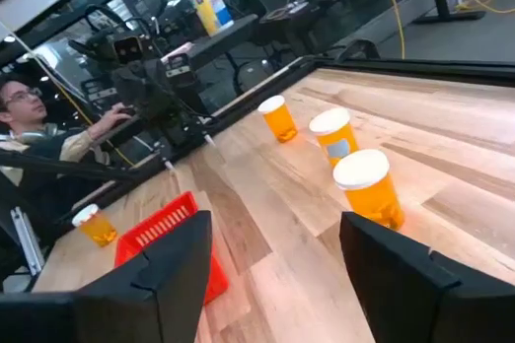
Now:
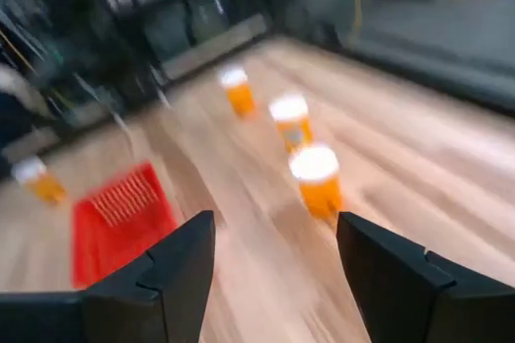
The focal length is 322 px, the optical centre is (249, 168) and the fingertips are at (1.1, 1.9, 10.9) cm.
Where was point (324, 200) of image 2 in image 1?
[378, 212]
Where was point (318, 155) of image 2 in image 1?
[363, 156]
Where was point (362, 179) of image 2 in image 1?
[421, 185]
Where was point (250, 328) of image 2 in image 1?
out of view
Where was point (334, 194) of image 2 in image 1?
[391, 205]
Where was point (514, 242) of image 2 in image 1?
out of view
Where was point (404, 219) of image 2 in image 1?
[484, 223]
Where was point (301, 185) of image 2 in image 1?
[348, 197]
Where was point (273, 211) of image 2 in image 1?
[321, 231]
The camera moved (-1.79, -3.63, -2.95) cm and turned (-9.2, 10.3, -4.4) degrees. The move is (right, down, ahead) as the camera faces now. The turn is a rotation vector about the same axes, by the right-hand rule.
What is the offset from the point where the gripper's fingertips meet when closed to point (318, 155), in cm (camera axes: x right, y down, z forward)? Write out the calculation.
Same point in image 1: (363, 156)
Lens distortion: small
With the camera's turn undone = (363, 156) rotated by (9.2, -10.3, 4.4) degrees = (305, 112)
Disparity in y = 112 - 155 = -43 px
Pixels from centre = 112 - 168 = -56 px
Depth = (focal length * move down - pixels from centre * move ahead) / disparity = (322 * (-3.63) - (-56) * (-2.95)) / (-43) = (-1168.86 - 165.2) / (-43) = -1334.06 / (-43) = 31.0 cm
Right of the camera = (x - centre x) * depth / focal length = (318 - 249) * 31.0 / 322 = 6.6 cm
Down from the camera = (y - centre y) * depth / focal length = (155 - 168) * 31.0 / 322 = -1.3 cm
Offset = (right, down, depth) - fingertips = (6.6, -1.3, 31.0) - (1.1, 1.9, 10.9) = (5.5, -3.2, 20.1) cm
Would the fingertips close on that exact spot? no
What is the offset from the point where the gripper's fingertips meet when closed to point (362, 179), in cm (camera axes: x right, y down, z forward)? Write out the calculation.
Same point in image 1: (421, 185)
Lens distortion: small
With the camera's turn undone = (421, 185) rotated by (9.2, -10.3, 4.4) degrees = (353, 144)
Disparity in y = 144 - 179 = -35 px
Pixels from centre = 144 - 168 = -24 px
Depth = (focal length * move down - pixels from centre * move ahead) / disparity = (322 * (-3.63) - (-24) * (-2.95)) / (-35) = (-1168.86 - 70.8) / (-35) = -1239.66 / (-35) = 35.4 cm
Right of the camera = (x - centre x) * depth / focal length = (362 - 249) * 35.4 / 322 = 12.4 cm
Down from the camera = (y - centre y) * depth / focal length = (179 - 168) * 35.4 / 322 = 1.2 cm
Offset = (right, down, depth) - fingertips = (12.4, 1.2, 35.4) - (1.1, 1.9, 10.9) = (11.3, -0.7, 24.5) cm
Would the fingertips close on that exact spot? no
